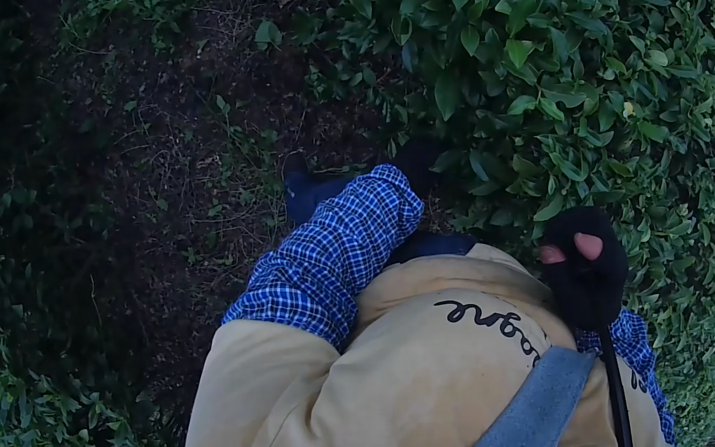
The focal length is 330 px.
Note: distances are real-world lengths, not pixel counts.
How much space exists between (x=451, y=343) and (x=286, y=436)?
0.10m

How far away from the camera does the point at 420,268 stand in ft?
1.06

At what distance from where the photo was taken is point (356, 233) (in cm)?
33.7

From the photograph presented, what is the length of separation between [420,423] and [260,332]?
0.418 feet

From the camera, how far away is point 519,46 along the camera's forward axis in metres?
0.24

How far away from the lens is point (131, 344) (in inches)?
50.26

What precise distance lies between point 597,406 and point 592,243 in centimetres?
12.2

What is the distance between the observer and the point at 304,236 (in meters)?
0.32

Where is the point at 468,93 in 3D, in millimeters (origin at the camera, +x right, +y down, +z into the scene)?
(131, -164, 372)

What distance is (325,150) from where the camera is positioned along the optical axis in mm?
1100

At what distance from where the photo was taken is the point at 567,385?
6.51 inches

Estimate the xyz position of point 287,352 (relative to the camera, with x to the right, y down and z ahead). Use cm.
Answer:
(-4.7, 8.0, 19.6)

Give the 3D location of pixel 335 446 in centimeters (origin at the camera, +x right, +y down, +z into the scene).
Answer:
(-1.3, 9.9, 12.3)

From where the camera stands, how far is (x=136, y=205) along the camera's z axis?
3.497 feet

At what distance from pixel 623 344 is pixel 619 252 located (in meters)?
0.11

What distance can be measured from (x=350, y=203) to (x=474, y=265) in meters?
0.14

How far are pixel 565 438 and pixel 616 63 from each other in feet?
1.11

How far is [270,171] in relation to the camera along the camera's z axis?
1.11 meters
